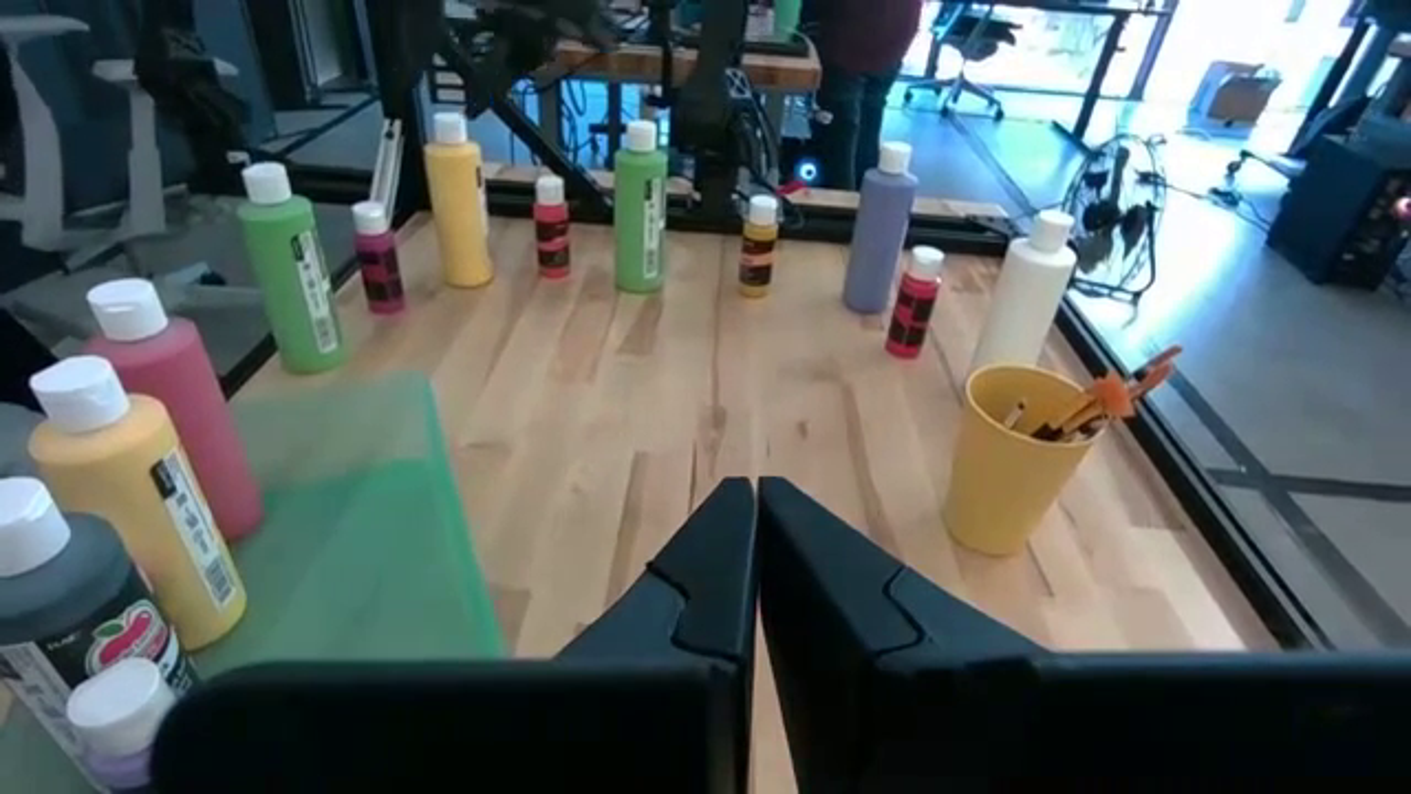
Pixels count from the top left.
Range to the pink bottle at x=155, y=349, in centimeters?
Roughly 36.0 centimeters.
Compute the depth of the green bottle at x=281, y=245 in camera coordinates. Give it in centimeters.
Roughly 52.1 centimeters.
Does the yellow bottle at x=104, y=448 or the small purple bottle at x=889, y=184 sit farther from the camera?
The small purple bottle.
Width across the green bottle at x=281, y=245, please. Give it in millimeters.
Roughly 47 millimeters.
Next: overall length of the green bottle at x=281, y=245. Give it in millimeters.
Roughly 164 millimeters.
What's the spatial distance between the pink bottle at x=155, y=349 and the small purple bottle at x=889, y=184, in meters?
Roughly 0.564 meters.
